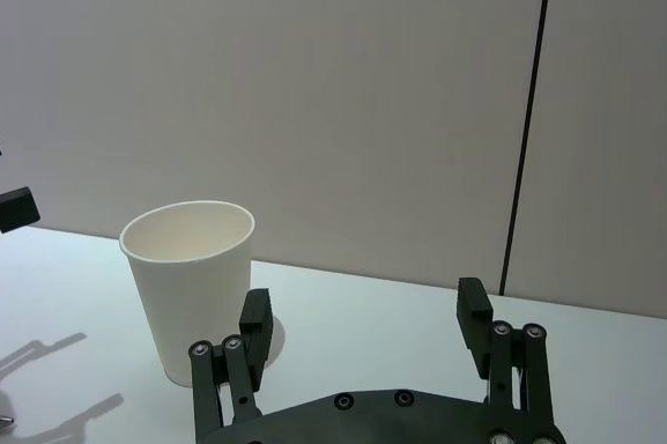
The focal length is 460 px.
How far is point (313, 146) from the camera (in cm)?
43.4
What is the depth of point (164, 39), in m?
0.425
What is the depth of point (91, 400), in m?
0.315
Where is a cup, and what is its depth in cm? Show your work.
Pixel: (187, 310)
Opposite edges: (144, 307), (250, 270)
Apparent size = √((250 - 144)² + (307 - 270)²) = 112 px
Actual size ≈ 7.2 cm
Depth = focal length × actual size / apparent size = 460 × 7.2 / 112 = 29.6 cm
